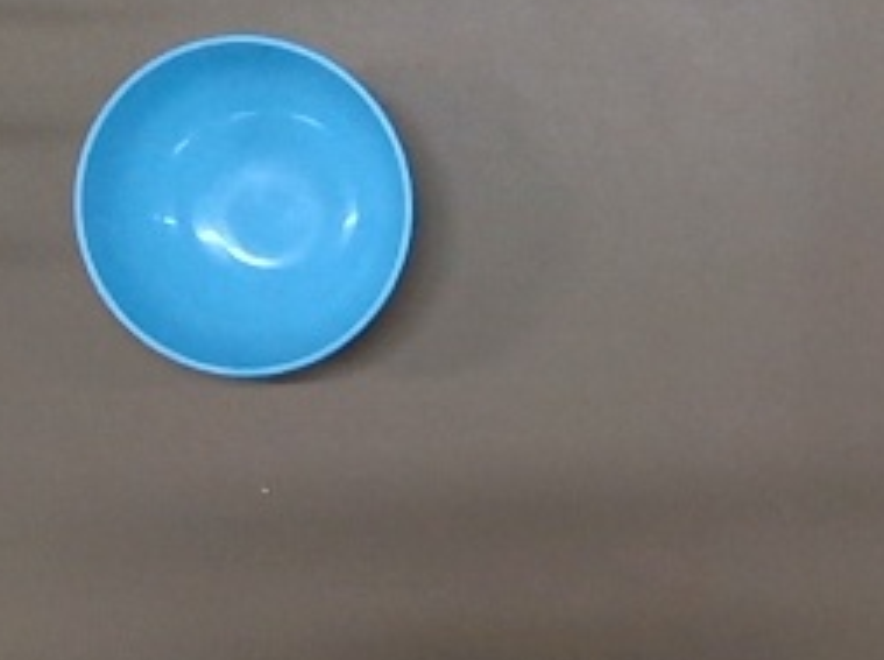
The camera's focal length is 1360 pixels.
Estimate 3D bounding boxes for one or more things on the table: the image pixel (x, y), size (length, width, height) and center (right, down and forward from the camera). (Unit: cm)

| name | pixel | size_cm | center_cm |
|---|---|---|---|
| blue bowl | [242, 207] | [13.2, 13.2, 3.8] | [-7.9, -5.1, 57.0] |

